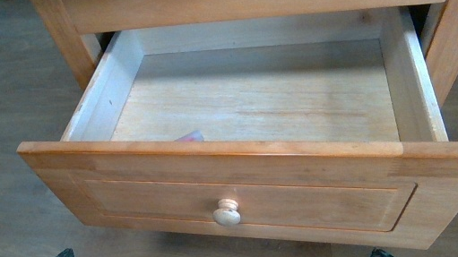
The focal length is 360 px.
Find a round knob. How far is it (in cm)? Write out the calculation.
Position in the image: (227, 216)
Endpoints: (227, 199), (227, 226)
Span in the image = 226 - 199 = 27 px
Actual span: about 2.4 cm
Distance from the camera = focal length * actual span / span in the image = 360 * 2.4 / 27 = 32.0 cm
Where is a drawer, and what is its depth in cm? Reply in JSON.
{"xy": [315, 111], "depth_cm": 42.3}
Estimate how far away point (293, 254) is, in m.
0.631
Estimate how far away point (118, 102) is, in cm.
48.1
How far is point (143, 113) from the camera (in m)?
0.481
